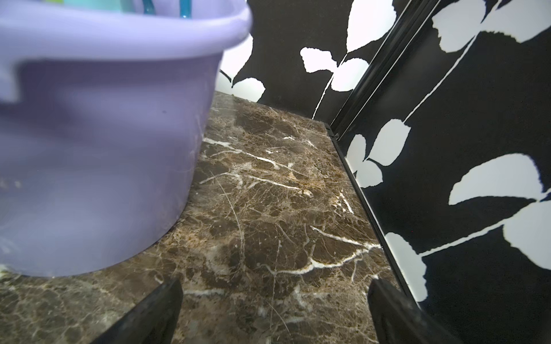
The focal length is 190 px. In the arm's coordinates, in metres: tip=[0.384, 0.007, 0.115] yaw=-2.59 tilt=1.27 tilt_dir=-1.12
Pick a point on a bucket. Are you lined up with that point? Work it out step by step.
Bucket: at (85, 117)
Spot straight below the gripper: (233, 328)
Offset right in the image ≈ -0.085 m
Offset up in the image ≈ 0.028 m
Image right, in the arm's axes = (cos(yaw), sin(yaw)) = (cos(-2.59), sin(-2.59)) = (-0.852, -0.524)
Image up, in the arm's axes = (-sin(yaw), cos(yaw)) = (0.524, -0.852)
Move = offset right × image right + offset up × image up = -0.085 × (-0.852, -0.524) + 0.028 × (0.524, -0.852) = (0.087, 0.021) m
Target = tip + move = (0.384, 0.007) + (0.087, 0.021) = (0.471, 0.028) m
Distance to move = √(0.087² + 0.021²) = 0.089 m
Lined up (within 0.02 m)? 0.089 ≥ 0.02, so no
